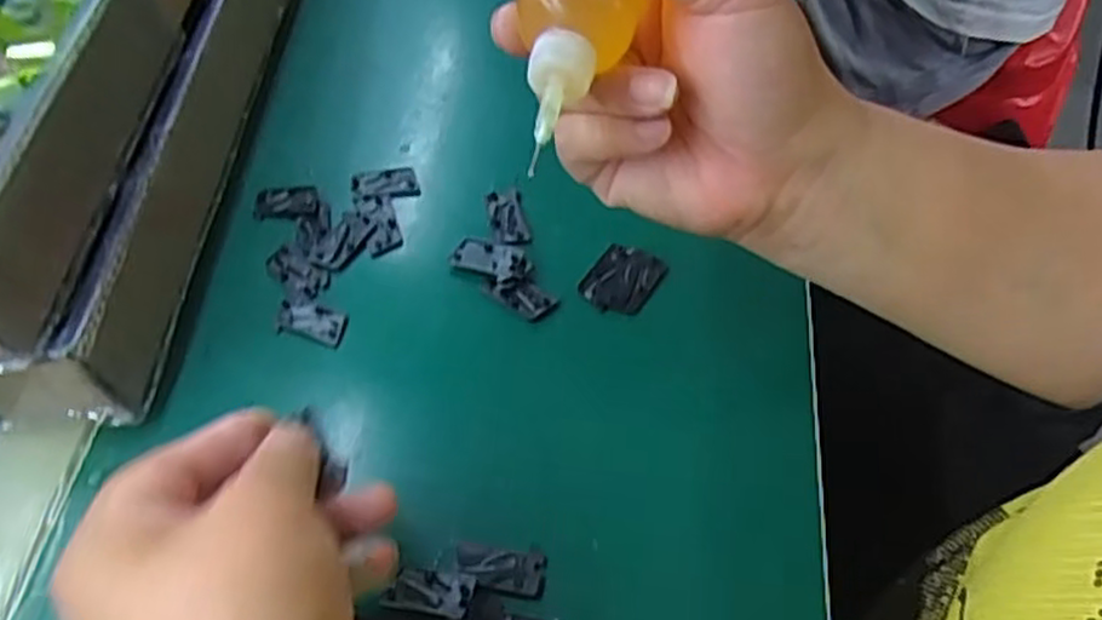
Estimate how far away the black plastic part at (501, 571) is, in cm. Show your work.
Endpoints: (457, 564), (544, 576)
Real size ≈ 3.3 cm
Apparent size = √((544 − 457)² + (576 − 564)²) = 88 px
Focal length ≈ 860 px
Depth = focal length × real size ÷ apparent size = 860 × 3.3 ÷ 88 = 32.2 cm
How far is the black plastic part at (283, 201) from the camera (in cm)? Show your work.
Endpoints: (254, 205), (320, 201)
Real size ≈ 3.4 cm
Apparent size = √((320 − 254)² + (205 − 201)²) = 66 px
Depth = focal length × real size ÷ apparent size = 860 × 3.4 ÷ 66 = 44.3 cm
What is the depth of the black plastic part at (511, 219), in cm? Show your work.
Endpoints: (500, 192), (515, 245)
Real size ≈ 2.7 cm
Apparent size = √((515 − 500)² + (245 − 192)²) = 55 px
Depth = focal length × real size ÷ apparent size = 860 × 2.7 ÷ 55 = 42.2 cm
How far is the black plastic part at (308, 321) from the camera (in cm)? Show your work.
Endpoints: (279, 311), (345, 332)
Real size ≈ 3.2 cm
Apparent size = √((345 − 279)² + (332 − 311)²) = 69 px
Depth = focal length × real size ÷ apparent size = 860 × 3.2 ÷ 69 = 39.9 cm
